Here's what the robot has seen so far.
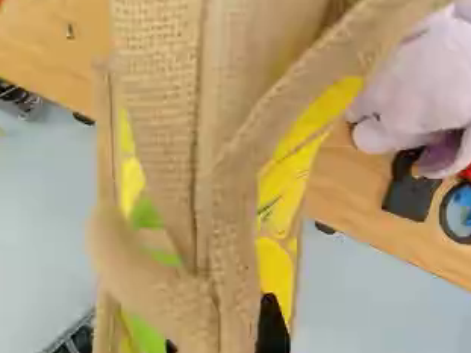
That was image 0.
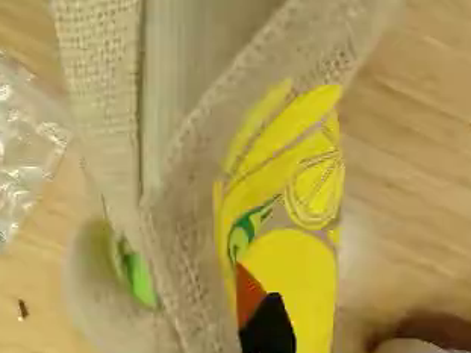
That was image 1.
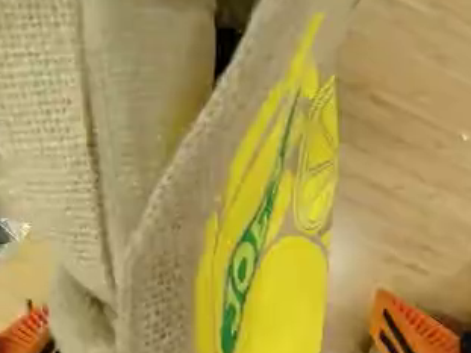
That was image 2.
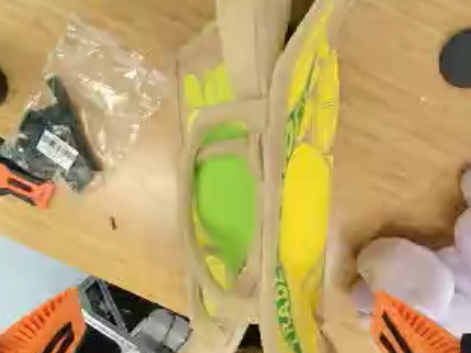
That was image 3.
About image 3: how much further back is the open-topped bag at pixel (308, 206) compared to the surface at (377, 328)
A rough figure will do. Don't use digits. Eleven inches
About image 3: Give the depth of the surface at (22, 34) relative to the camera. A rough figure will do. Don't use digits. Twenty-one inches
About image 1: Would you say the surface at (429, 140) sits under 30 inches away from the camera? Yep
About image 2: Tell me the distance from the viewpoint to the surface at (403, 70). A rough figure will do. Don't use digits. Thirteen inches
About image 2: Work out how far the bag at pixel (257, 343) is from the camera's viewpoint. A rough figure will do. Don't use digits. Nine inches
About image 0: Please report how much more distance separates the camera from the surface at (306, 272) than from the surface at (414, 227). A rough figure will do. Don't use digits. Twenty-seven inches
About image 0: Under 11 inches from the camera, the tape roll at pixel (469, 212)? Nope
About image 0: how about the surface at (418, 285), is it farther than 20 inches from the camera Yep
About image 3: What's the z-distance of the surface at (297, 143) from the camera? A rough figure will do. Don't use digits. Sixteen inches
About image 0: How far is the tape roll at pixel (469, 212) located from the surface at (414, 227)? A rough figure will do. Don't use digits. Three inches
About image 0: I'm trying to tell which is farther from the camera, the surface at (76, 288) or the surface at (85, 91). The surface at (76, 288)
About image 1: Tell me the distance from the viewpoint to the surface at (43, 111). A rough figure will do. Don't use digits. Thirteen inches
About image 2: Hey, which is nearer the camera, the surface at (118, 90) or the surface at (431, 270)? The surface at (118, 90)
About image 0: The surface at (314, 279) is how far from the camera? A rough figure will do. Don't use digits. Forty-eight inches
